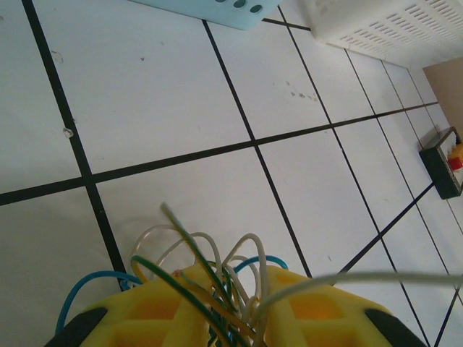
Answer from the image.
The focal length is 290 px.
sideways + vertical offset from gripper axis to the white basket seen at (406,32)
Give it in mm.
Right by 172 mm, up by 74 mm
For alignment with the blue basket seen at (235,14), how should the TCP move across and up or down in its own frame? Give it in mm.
Right by 1 mm, up by 84 mm
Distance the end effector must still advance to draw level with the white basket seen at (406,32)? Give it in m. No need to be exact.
0.25 m
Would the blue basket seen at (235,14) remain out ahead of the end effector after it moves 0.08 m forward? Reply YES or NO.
YES
